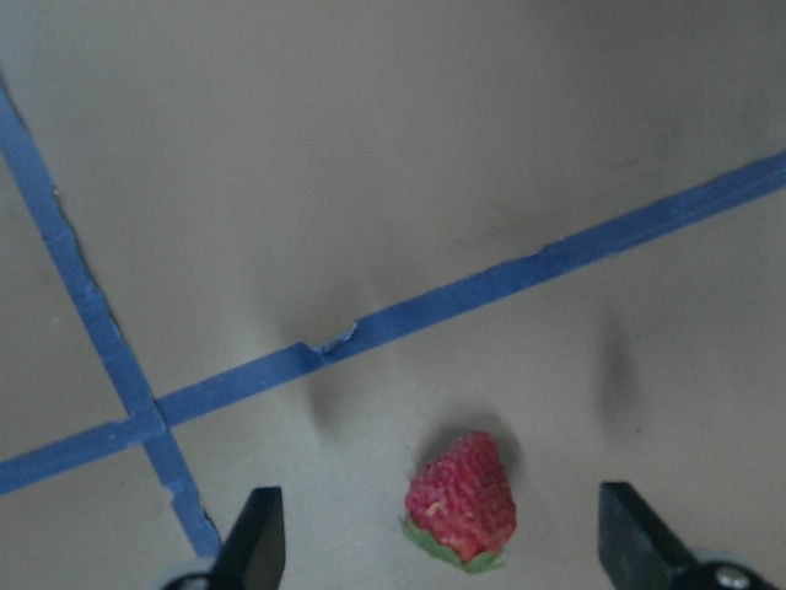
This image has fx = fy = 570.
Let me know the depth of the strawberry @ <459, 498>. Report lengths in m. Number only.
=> 0.15
